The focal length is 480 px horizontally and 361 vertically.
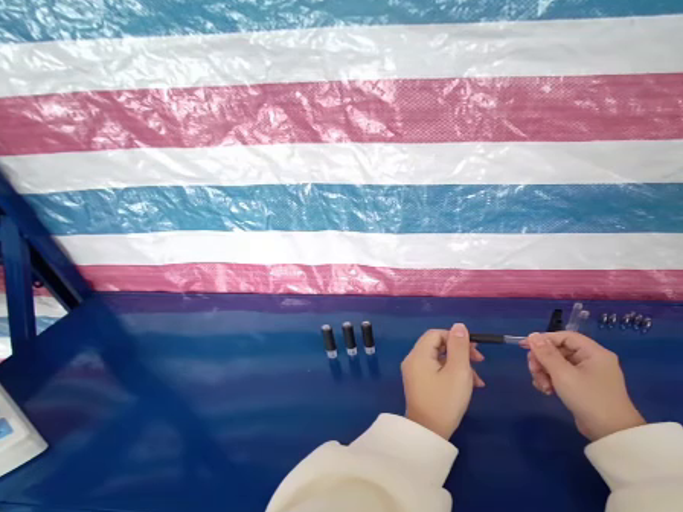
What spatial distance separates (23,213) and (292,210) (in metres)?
0.333

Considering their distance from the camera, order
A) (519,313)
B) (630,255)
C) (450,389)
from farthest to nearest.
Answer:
(519,313) > (630,255) > (450,389)

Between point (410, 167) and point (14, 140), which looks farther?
point (14, 140)

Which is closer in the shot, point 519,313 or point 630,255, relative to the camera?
point 630,255

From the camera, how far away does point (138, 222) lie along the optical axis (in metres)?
0.665

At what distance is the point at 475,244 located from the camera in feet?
1.894

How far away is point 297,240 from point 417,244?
15.2 centimetres

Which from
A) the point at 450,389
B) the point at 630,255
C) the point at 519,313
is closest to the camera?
the point at 450,389

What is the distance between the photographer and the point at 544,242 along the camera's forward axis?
55.7 centimetres

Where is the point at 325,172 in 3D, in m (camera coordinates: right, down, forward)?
(-0.013, -0.119, 0.584)

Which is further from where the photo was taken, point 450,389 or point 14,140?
point 14,140

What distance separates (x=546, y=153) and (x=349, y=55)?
0.227 metres

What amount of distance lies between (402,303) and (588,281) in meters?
0.238

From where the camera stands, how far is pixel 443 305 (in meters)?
0.629

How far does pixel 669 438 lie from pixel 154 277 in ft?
2.152

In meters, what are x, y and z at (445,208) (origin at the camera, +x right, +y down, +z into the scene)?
(0.122, -0.070, 0.568)

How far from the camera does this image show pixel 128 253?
695 millimetres

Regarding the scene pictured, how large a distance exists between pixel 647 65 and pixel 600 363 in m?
0.364

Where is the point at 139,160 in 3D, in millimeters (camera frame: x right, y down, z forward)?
(-222, -135, 617)

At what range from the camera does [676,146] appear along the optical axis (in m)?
0.488

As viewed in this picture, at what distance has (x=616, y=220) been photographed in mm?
542

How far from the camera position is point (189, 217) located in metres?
0.649

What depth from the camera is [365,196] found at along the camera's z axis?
58.1 centimetres
